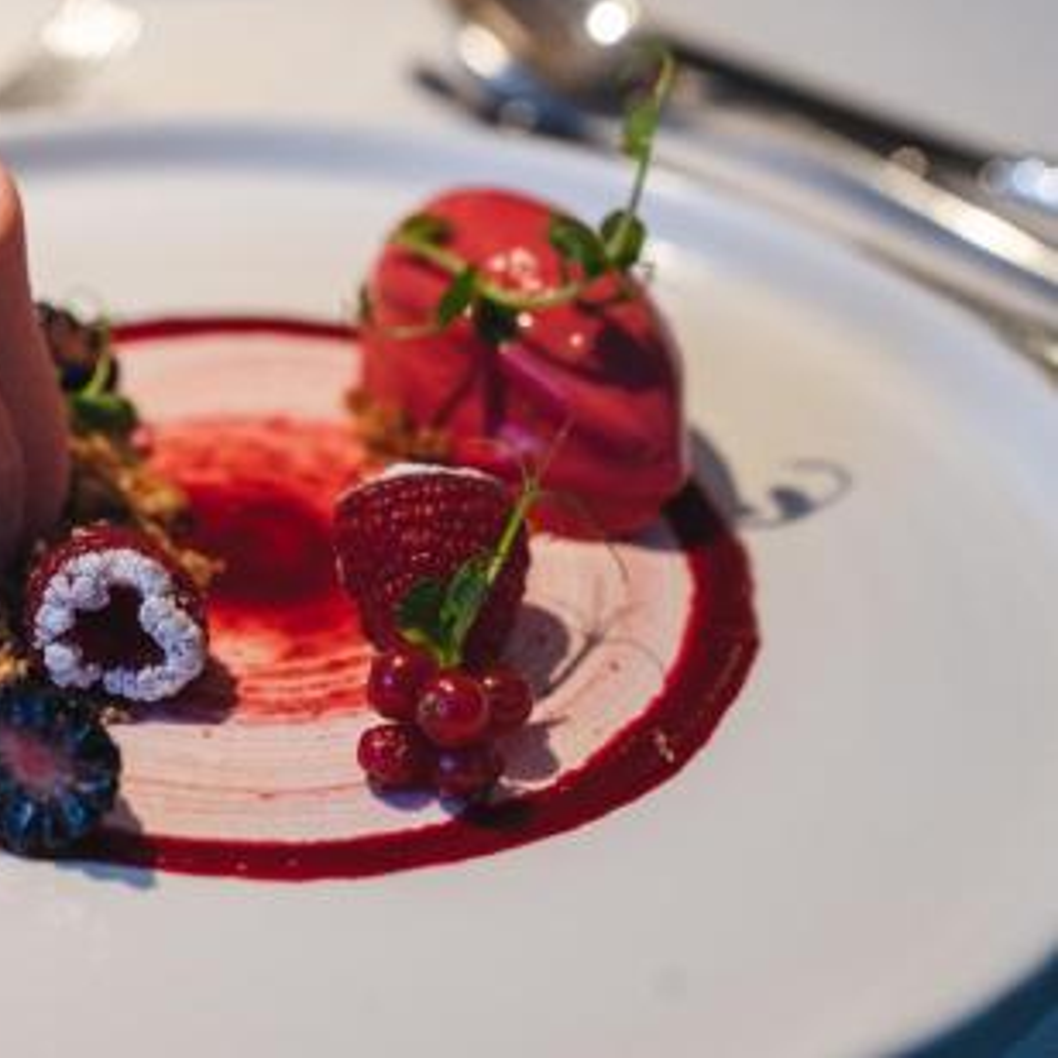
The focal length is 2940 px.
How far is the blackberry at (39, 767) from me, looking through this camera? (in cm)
Looks like 33.0 centimetres.
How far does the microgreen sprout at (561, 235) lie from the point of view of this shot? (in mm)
Roughly 394 millimetres from the viewpoint.
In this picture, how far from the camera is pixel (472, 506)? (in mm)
It's 362 millimetres away.
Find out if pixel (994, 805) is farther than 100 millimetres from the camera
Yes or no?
yes
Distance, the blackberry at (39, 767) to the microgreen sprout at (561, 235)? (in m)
Close to 0.113 metres.
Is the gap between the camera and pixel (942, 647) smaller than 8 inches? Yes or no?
no
